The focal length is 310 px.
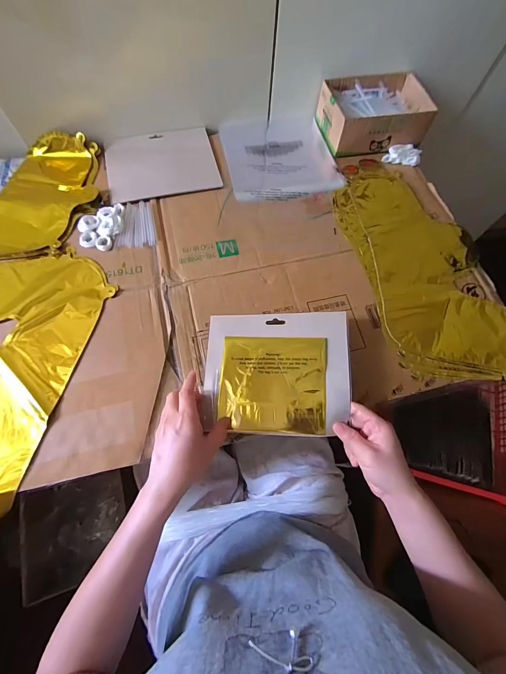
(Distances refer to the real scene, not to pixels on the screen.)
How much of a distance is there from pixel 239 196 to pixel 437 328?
39.3 cm

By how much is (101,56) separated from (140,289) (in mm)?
403

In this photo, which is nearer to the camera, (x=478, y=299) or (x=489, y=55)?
(x=478, y=299)

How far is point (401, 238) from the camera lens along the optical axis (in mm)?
514

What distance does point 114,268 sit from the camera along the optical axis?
484mm

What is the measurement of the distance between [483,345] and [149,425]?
49.4 cm

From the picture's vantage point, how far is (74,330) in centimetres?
43.8

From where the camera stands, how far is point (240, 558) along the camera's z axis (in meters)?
0.418

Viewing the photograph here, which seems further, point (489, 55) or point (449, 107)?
point (449, 107)

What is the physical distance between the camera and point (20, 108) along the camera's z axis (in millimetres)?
514

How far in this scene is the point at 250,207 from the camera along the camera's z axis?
1.761 ft

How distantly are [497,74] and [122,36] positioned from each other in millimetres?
1271

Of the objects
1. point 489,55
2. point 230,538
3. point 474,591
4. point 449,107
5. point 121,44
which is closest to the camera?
point 474,591

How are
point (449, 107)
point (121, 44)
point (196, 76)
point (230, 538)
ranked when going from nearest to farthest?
1. point (230, 538)
2. point (121, 44)
3. point (196, 76)
4. point (449, 107)

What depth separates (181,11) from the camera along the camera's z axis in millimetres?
492

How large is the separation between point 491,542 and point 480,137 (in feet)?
4.473

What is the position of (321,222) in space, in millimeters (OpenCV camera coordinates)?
(119, -199, 533)

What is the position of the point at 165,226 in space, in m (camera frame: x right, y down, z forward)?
(-0.148, -0.187, 0.519)

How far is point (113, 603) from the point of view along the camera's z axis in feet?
0.995

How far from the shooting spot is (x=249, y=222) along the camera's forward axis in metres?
0.523

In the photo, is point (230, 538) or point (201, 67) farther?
point (201, 67)

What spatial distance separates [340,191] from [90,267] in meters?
0.449

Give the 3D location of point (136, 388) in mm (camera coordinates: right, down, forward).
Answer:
(-157, 70, 414)
